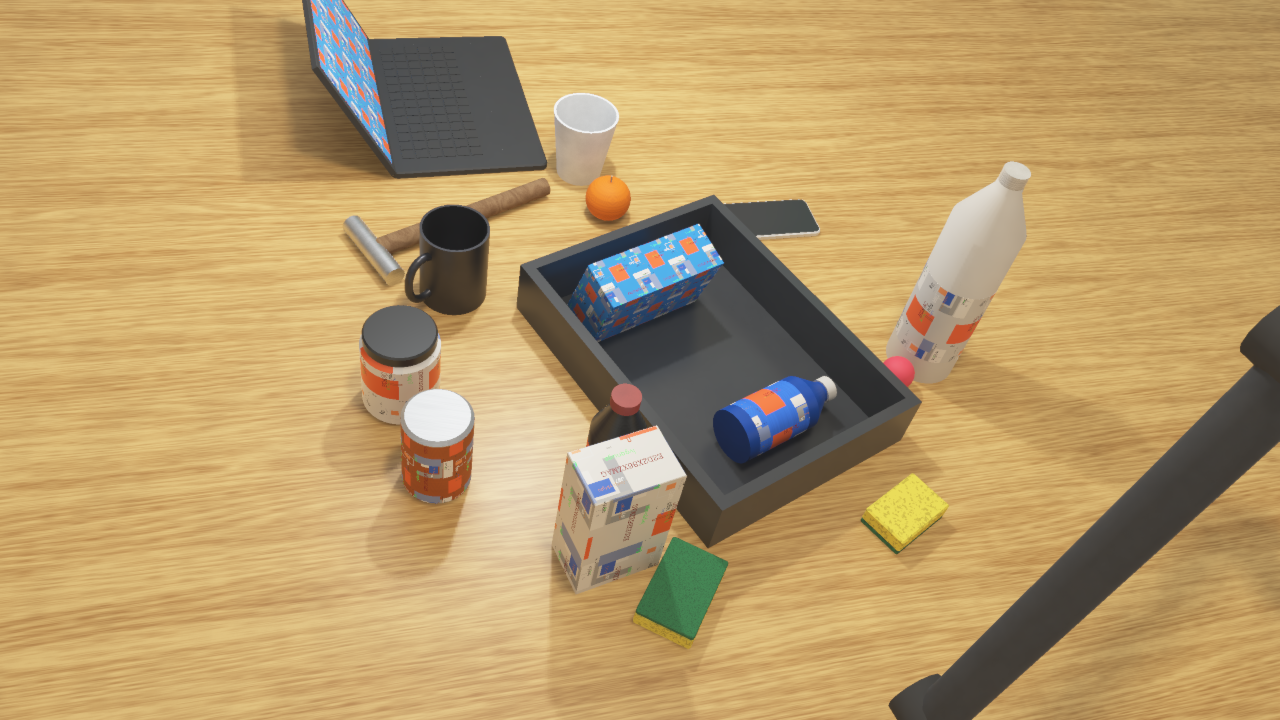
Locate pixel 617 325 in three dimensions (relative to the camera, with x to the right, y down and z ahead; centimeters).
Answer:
(-2.7, -4.2, 130.7)

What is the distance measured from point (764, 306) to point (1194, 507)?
0.758 meters

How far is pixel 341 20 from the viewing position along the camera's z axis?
152.4 centimetres

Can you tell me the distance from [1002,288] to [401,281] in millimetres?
825

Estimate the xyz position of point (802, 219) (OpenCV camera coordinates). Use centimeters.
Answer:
(23.1, -20.0, 153.1)

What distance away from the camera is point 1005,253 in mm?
1200

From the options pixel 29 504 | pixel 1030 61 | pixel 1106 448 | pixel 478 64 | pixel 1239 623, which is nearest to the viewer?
pixel 29 504

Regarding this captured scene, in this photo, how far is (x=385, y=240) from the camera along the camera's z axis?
1353 millimetres

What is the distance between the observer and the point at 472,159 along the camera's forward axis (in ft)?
4.925

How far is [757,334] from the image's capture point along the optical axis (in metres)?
1.376

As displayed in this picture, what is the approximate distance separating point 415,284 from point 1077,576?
34.14 inches

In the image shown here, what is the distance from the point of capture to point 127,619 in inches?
39.79

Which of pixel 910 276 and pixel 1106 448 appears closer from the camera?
pixel 1106 448

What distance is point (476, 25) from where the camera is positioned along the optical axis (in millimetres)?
1738

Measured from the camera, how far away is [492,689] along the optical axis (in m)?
1.020

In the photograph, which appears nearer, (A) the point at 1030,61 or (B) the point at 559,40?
(B) the point at 559,40

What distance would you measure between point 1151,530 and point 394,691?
26.32 inches
